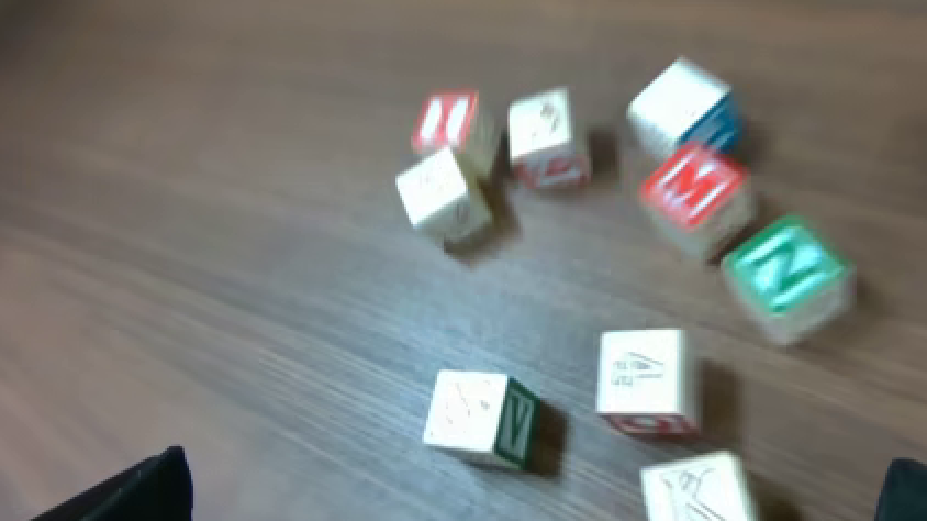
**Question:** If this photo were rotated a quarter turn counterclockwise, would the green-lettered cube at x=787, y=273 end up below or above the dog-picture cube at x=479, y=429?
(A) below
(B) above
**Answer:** (B)

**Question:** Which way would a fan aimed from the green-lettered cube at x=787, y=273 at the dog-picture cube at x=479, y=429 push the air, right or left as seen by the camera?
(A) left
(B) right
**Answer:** (A)

